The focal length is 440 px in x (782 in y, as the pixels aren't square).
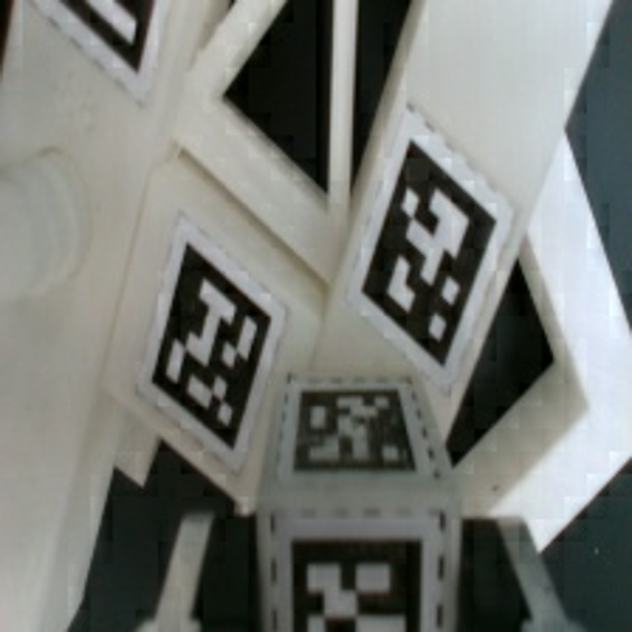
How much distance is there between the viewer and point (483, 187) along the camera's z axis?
8.8cm

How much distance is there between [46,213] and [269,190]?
0.042 metres

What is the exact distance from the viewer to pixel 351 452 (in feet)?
0.226

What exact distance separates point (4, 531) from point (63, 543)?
0.013 metres

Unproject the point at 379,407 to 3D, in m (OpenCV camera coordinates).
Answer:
(0.010, 0.009, 0.077)

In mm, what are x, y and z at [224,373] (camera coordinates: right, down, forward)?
(-21, 8, 96)

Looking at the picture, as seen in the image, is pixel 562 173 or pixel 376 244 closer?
pixel 376 244

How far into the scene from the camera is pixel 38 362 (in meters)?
0.096

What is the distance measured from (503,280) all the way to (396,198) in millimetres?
24

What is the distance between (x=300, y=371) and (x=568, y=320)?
0.250 ft

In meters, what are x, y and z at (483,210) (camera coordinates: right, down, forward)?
(0.032, -0.011, 0.088)

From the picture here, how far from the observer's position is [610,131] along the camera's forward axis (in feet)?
0.501

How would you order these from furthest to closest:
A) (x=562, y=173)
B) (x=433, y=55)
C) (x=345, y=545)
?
(x=562, y=173), (x=433, y=55), (x=345, y=545)

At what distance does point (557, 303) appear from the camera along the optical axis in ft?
0.396

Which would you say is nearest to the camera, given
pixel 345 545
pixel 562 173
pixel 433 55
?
pixel 345 545

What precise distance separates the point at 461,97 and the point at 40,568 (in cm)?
11.0

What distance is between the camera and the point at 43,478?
0.330 ft

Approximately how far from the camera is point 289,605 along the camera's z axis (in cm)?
6.6

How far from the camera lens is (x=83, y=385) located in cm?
9.7

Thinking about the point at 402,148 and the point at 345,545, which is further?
the point at 402,148

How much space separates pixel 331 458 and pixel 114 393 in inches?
2.17

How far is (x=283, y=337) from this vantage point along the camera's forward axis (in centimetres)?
9.4
